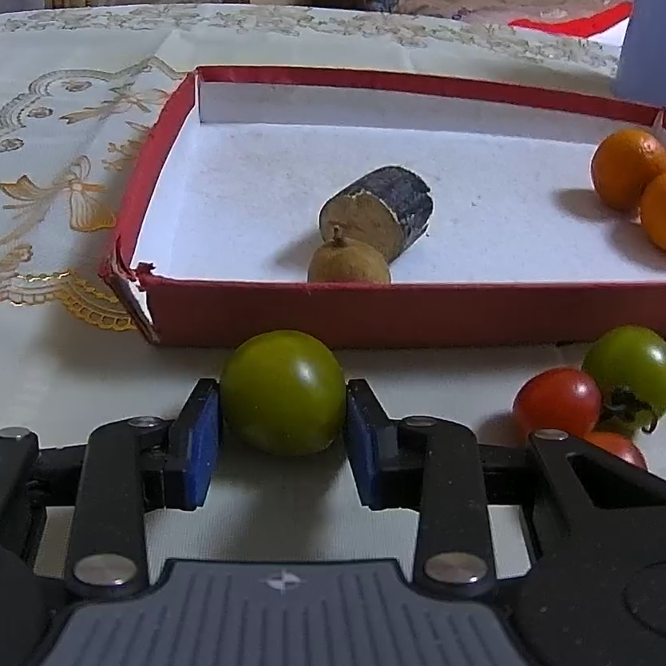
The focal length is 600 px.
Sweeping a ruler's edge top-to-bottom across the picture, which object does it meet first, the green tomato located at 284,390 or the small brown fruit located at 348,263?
the small brown fruit
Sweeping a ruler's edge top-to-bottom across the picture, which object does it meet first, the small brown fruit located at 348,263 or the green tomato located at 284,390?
the small brown fruit
